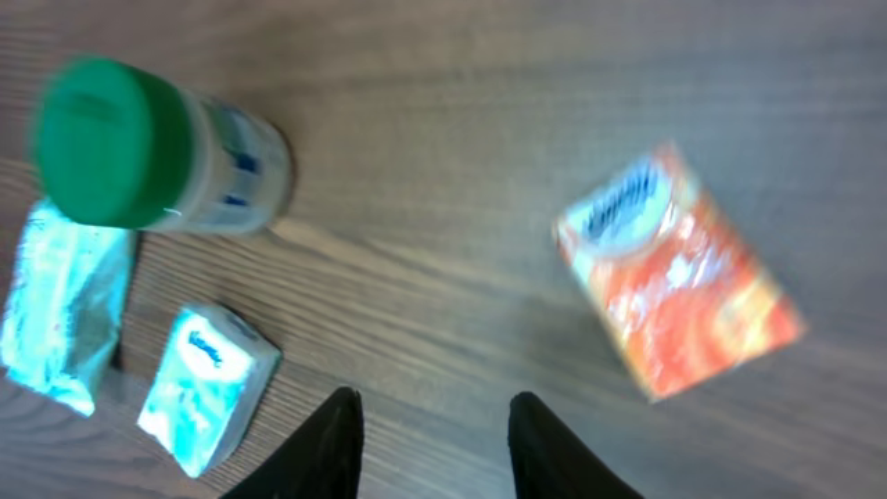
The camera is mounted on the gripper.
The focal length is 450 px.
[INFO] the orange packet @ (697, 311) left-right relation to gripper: right
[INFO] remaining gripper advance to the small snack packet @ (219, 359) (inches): 4
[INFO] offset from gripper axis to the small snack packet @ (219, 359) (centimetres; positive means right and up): (-11, -7)
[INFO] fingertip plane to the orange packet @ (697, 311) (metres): 0.05
